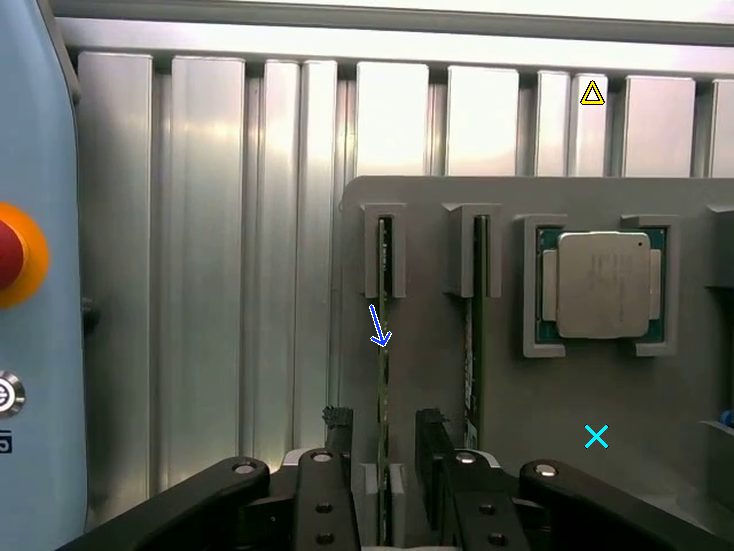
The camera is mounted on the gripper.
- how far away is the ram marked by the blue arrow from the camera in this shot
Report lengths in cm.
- 18 centimetres.
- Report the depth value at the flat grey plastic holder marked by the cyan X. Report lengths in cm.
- 20 centimetres.
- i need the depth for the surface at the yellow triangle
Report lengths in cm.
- 20 centimetres.
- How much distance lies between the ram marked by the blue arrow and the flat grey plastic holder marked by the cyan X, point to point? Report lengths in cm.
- 11 centimetres.
